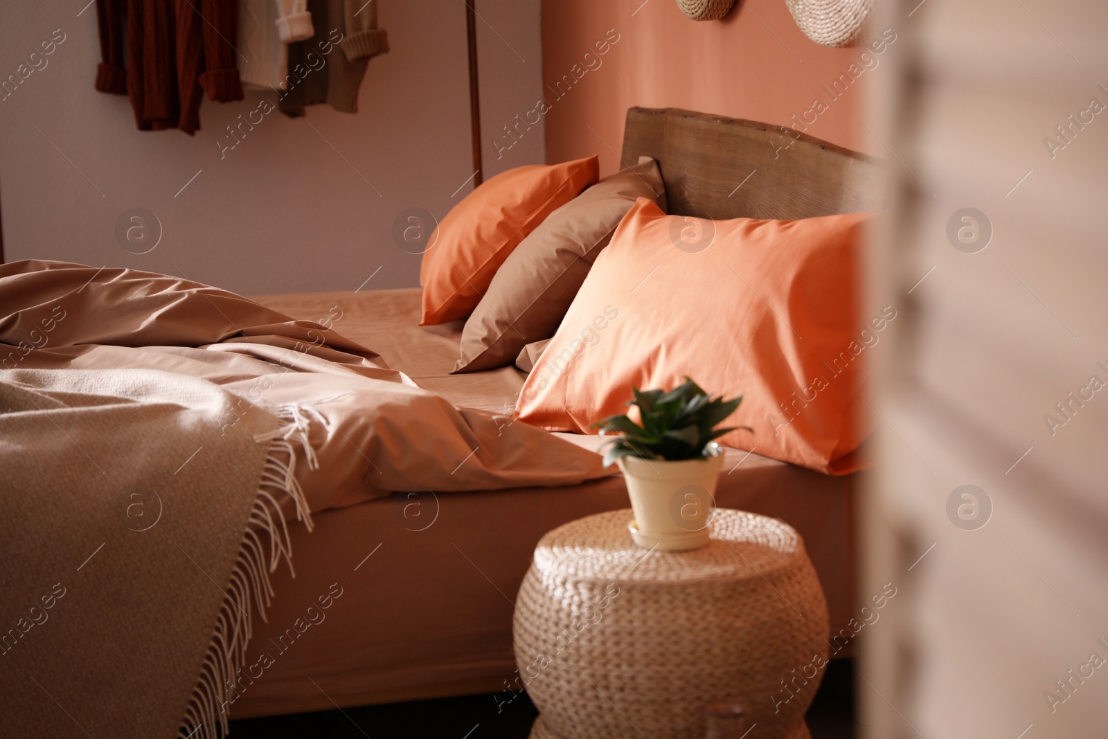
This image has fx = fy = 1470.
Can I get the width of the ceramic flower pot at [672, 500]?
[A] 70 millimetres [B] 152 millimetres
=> [B]
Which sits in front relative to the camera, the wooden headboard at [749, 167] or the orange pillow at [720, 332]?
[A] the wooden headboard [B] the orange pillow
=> [B]
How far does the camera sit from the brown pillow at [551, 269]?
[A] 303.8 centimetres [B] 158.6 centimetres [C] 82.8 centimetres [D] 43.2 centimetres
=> [A]
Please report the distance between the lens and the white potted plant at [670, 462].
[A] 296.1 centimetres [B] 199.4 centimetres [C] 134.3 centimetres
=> [B]
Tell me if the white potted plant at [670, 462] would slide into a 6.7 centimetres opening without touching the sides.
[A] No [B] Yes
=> [A]
